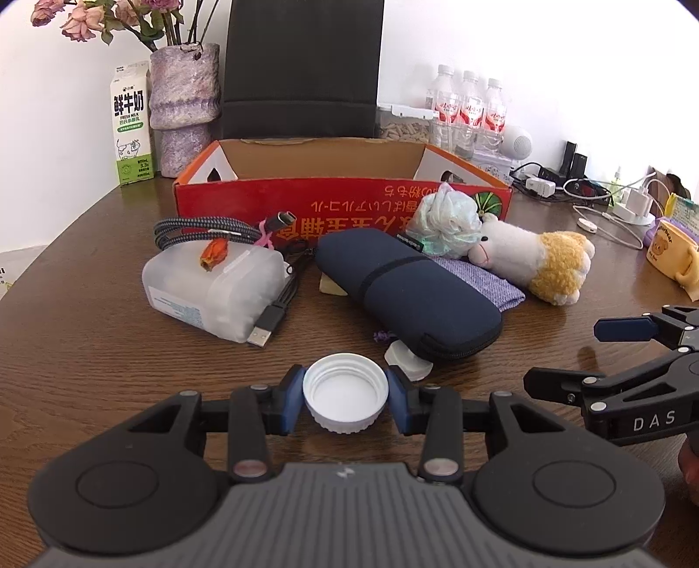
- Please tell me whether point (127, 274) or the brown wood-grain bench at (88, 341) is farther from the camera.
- Point (127, 274).
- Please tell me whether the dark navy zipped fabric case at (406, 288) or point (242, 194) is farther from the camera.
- Point (242, 194).
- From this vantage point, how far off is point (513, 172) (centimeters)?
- 62.8 cm.
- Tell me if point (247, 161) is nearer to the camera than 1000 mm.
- Yes.
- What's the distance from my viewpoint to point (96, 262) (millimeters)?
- 261 mm.
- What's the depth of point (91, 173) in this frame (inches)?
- 20.7 in.
